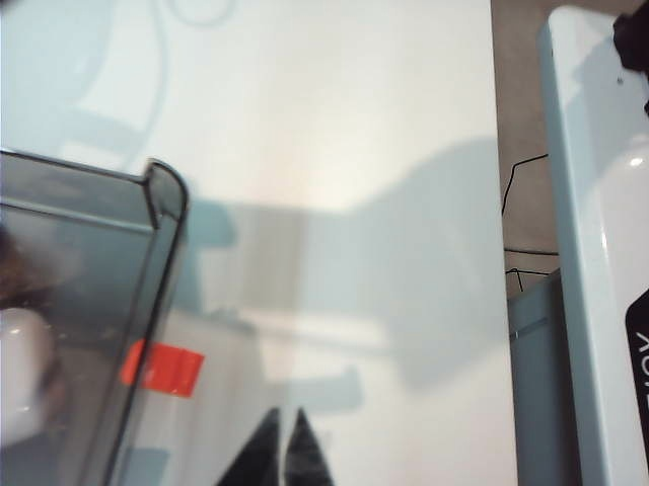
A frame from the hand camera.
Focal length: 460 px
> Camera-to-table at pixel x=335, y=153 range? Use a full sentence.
The table at pixel x=335, y=153 is at a depth of 295mm.
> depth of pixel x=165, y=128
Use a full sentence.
Seen from the camera, pixel x=165, y=128 lies at a depth of 274mm.
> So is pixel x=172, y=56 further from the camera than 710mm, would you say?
No
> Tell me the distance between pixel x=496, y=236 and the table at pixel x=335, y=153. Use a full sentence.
Measured point to point, pixel x=496, y=236 and the table at pixel x=335, y=153 are 118mm apart.
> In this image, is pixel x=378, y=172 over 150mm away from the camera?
Yes
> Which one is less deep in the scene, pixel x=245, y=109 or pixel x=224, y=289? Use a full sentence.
Depth-wise, of pixel x=245, y=109 and pixel x=224, y=289, the nearer is pixel x=224, y=289.
